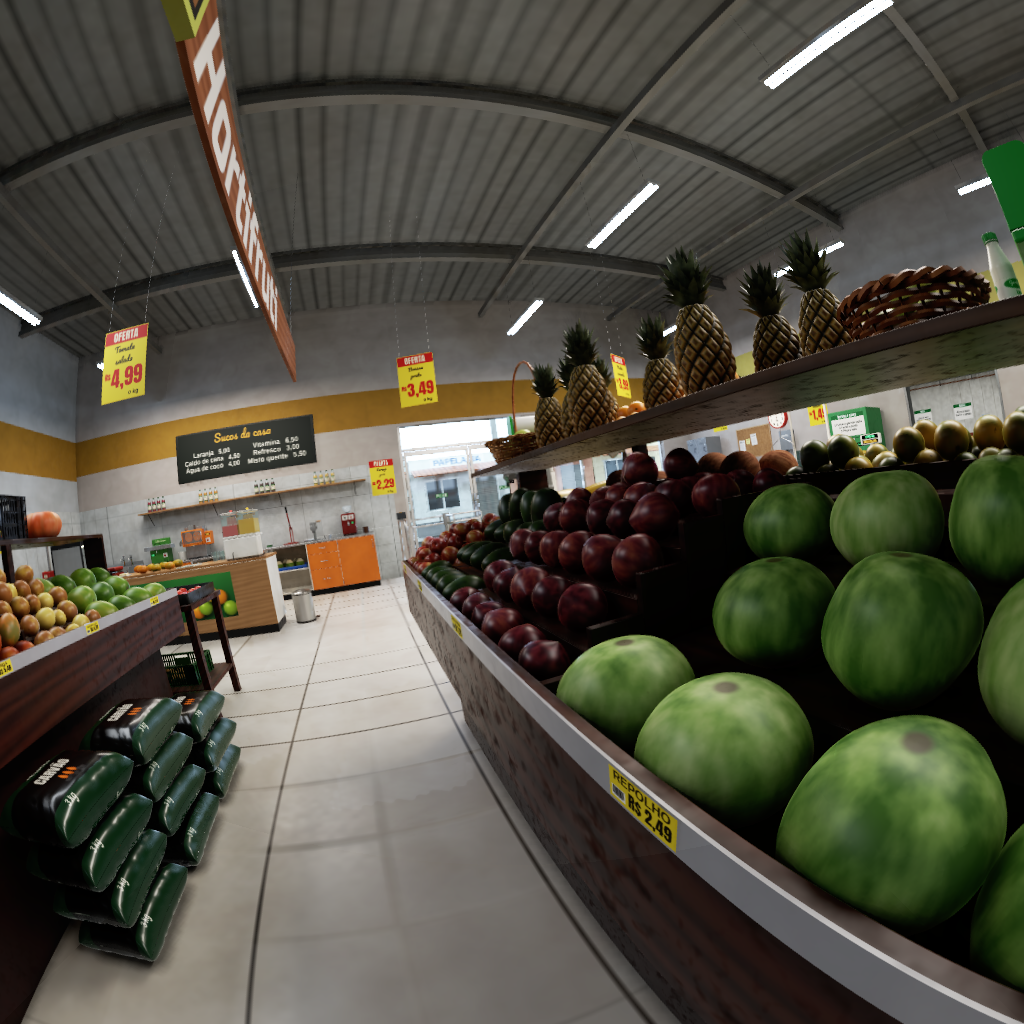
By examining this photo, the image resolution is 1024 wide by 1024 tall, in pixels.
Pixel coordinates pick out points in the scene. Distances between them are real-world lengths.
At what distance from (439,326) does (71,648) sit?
7895 mm

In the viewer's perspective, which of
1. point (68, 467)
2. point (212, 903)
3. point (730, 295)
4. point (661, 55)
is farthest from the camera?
point (730, 295)

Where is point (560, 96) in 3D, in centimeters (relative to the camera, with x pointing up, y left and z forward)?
(409.6, -47.8, 307.2)

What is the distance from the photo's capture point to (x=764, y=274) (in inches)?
32.71

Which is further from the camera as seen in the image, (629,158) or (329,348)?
(329,348)

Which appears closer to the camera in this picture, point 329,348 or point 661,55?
point 661,55

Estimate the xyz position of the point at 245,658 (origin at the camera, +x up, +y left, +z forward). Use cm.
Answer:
(-134.7, 245.0, 348.3)

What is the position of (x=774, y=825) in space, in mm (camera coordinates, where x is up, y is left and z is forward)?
(-290, -242, 294)

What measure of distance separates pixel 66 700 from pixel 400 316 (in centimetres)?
795.3

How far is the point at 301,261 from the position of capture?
16.728ft

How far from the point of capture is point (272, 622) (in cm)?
438.3

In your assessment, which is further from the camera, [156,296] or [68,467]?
[68,467]

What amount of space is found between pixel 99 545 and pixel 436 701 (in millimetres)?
2292

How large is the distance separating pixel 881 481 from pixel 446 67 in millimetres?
4557

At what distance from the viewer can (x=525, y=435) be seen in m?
1.836

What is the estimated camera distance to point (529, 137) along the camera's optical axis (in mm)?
3705

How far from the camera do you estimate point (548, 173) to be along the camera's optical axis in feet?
14.449

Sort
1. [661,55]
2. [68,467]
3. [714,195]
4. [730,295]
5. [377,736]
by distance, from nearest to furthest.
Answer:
[377,736], [661,55], [714,195], [68,467], [730,295]

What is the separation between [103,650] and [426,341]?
295.68 inches

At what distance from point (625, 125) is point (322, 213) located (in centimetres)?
371.6

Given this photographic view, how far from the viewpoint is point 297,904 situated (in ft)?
2.890

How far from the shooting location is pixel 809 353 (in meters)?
0.746

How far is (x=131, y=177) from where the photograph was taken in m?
2.494
